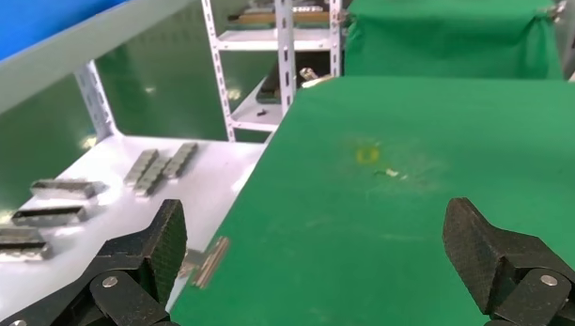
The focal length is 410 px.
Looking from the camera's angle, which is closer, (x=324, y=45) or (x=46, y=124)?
(x=324, y=45)

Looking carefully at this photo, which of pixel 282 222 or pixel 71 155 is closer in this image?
pixel 282 222

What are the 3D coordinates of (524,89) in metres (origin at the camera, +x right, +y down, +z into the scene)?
(0.421, -0.130, 0.732)

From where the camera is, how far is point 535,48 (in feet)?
3.738

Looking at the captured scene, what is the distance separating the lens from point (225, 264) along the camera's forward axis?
1.456 feet

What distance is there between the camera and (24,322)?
3.63 inches

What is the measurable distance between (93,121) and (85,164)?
0.122 meters

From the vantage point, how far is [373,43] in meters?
1.265

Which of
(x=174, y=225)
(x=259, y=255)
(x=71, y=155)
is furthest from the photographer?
(x=71, y=155)

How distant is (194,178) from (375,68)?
2.490 ft

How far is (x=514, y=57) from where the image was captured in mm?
1192

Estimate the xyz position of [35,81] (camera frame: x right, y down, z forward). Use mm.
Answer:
(-149, -48, 242)

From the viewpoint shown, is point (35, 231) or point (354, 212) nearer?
point (354, 212)

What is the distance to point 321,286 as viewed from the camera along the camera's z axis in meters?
0.409

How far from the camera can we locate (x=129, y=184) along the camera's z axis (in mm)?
778

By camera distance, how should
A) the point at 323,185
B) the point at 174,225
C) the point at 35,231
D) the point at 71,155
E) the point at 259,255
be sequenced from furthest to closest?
the point at 71,155 → the point at 35,231 → the point at 323,185 → the point at 259,255 → the point at 174,225

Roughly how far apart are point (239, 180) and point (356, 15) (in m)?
0.723

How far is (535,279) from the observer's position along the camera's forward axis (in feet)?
0.337

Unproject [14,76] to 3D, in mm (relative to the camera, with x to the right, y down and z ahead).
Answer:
(-152, -48, 228)

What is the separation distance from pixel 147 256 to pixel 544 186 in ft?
1.753

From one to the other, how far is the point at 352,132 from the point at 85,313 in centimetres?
58.1

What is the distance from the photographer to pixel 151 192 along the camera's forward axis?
768 millimetres

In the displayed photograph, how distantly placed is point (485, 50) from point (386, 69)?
0.282 m
